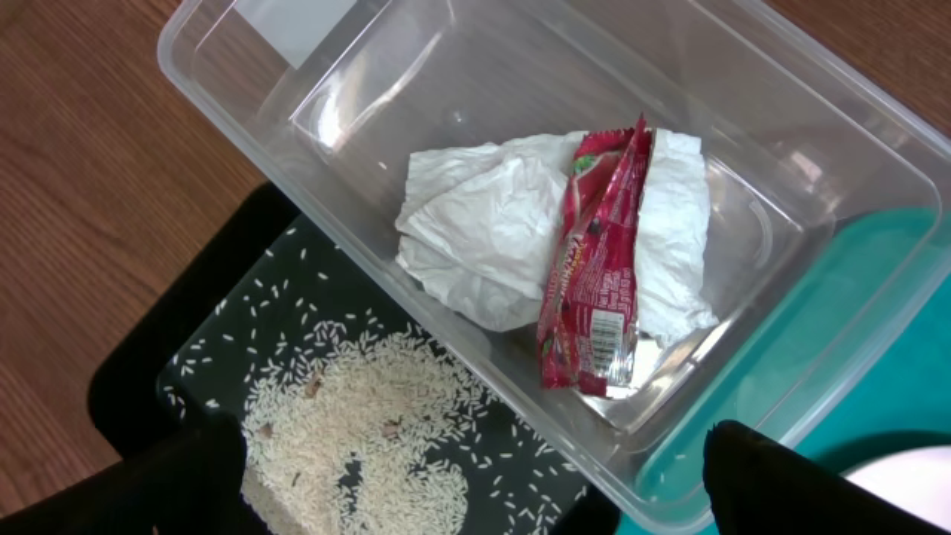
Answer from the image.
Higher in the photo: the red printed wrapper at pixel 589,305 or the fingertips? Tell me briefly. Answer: In the photo, the red printed wrapper at pixel 589,305 appears higher than the fingertips.
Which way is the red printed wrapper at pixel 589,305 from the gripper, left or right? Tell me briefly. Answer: Right, I think.
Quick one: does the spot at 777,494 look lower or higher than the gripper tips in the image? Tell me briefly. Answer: The spot at 777,494 is lower in the image.
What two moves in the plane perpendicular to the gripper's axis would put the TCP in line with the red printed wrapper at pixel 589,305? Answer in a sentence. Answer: Move the gripper 5.6 centimeters to the right and 4.9 centimeters down.
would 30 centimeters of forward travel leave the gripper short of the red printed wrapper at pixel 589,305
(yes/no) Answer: No
